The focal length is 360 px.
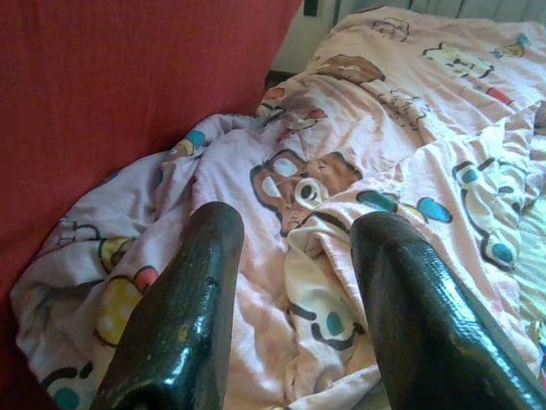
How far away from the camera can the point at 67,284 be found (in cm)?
36.5

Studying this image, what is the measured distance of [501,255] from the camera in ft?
1.538

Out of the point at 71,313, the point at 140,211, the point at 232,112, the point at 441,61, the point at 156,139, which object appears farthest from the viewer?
the point at 441,61

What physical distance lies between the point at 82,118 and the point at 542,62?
114.9 cm

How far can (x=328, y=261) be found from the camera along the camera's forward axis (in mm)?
397

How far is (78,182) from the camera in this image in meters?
0.388

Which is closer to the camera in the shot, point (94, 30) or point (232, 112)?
point (94, 30)

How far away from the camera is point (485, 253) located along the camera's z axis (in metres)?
0.472

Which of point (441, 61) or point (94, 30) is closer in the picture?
point (94, 30)

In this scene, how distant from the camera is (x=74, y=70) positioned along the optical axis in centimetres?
28.6

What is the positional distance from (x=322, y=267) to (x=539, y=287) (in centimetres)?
30.2

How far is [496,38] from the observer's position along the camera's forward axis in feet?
3.469

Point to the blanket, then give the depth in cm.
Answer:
[340, 171], 56.8 cm

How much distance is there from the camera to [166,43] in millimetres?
373

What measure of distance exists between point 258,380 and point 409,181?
35.7 cm

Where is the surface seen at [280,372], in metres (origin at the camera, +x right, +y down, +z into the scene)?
(0.006, 0.158, 0.332)

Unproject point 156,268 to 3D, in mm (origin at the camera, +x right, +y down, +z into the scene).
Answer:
(-116, 63, 348)

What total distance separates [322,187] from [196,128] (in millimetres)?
219
